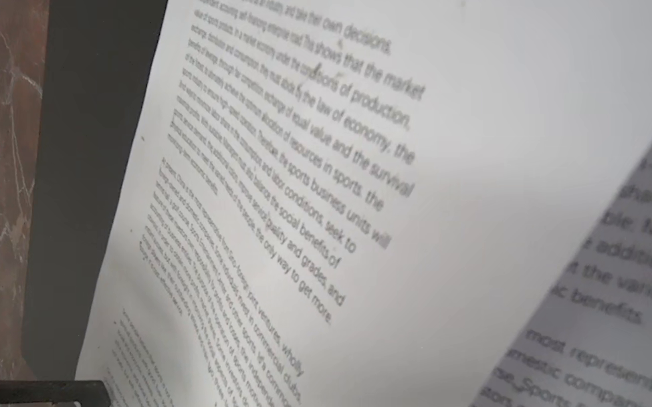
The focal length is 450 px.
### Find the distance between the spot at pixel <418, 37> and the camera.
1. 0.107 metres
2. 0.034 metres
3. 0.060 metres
1

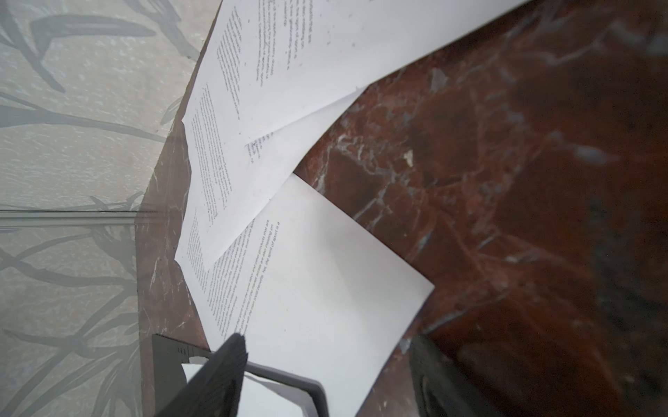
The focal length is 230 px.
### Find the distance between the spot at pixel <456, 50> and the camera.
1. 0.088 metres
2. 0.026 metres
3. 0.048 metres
1

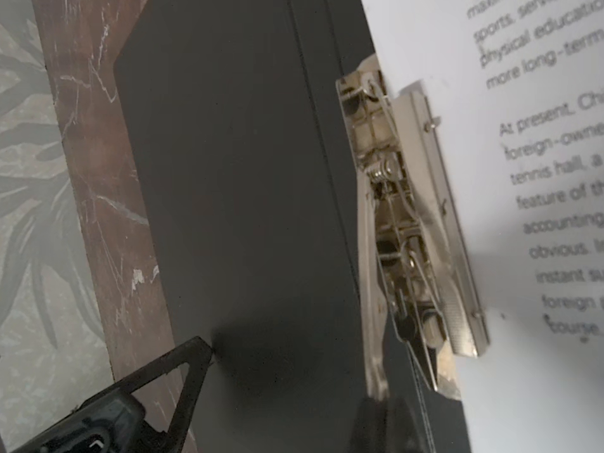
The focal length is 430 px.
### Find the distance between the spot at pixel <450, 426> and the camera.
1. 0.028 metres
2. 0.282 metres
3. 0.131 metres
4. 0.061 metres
3

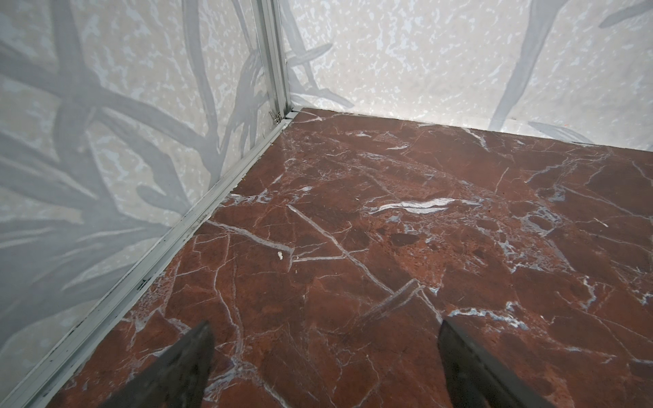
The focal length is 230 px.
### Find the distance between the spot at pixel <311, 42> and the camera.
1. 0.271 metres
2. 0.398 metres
2

